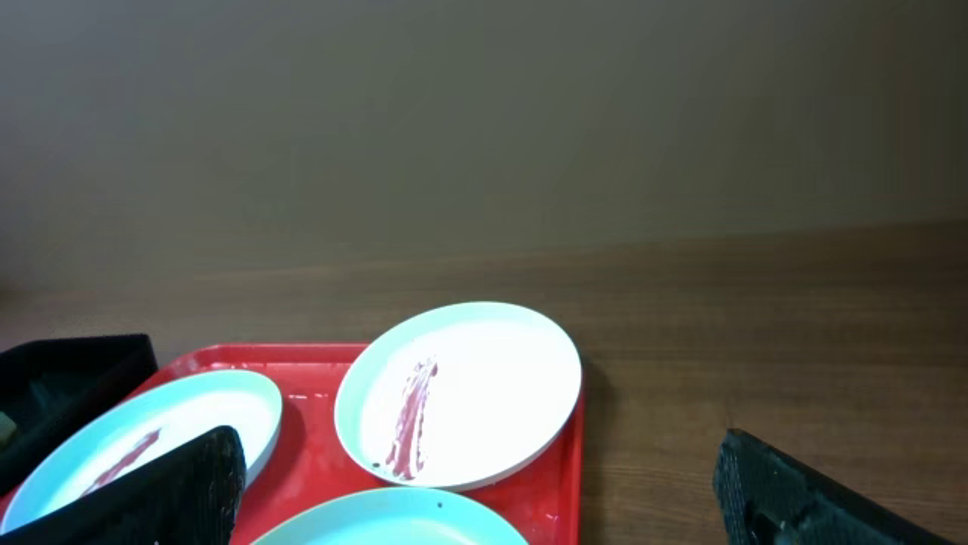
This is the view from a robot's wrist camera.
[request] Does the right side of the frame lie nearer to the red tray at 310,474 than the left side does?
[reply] No.
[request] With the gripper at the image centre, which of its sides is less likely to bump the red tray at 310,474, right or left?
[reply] Right.
